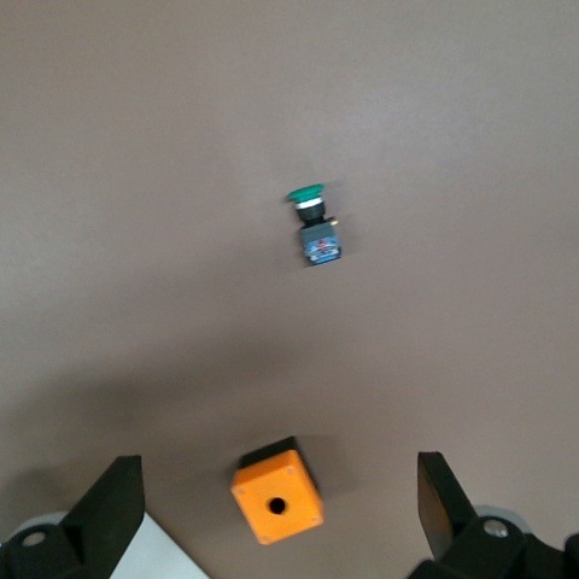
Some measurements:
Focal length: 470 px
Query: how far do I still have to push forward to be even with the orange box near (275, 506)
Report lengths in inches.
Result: Looks like 12.6 inches.
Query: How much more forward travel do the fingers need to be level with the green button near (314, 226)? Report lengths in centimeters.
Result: 32.2 centimeters or so.
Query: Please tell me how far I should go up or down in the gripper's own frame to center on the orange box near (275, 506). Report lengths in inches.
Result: For the arm to point straight at the orange box near (275, 506), its up/down shift in the tool frame is 8.4 inches down.
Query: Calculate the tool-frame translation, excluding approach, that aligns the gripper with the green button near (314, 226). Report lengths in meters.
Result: It's 0.016 meters to the right and 0.089 meters up in the gripper's frame.
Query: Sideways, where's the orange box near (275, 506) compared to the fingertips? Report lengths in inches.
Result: Just about 1.0 inches to the left.
